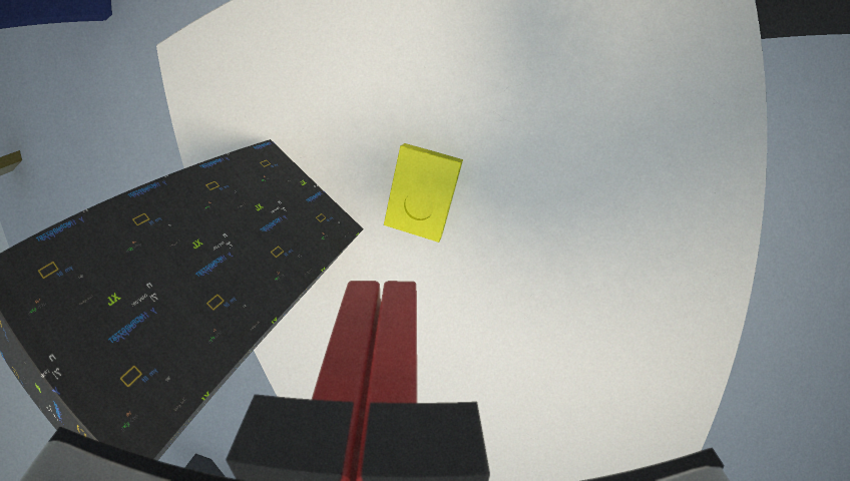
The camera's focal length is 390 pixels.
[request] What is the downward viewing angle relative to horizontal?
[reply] 63 deg
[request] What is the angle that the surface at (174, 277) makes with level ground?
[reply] 90 deg
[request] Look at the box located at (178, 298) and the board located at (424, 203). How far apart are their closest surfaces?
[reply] 2 cm
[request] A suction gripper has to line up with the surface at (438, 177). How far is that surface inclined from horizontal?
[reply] 0 deg
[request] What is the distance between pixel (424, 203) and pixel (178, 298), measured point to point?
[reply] 18 cm
